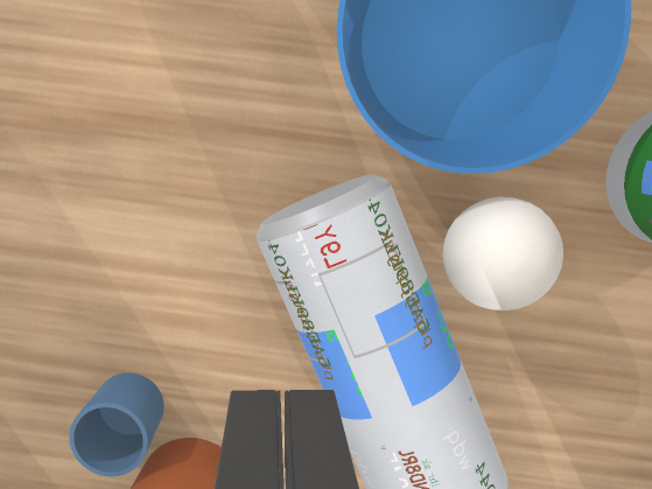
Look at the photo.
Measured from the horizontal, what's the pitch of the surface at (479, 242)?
About 43°
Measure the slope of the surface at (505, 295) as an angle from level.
About 37°
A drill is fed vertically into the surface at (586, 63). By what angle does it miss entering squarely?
About 72°
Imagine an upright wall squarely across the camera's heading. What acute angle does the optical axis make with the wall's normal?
About 80°
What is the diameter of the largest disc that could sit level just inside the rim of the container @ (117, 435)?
About 2.8cm
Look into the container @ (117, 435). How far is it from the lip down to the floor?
About 3.2cm
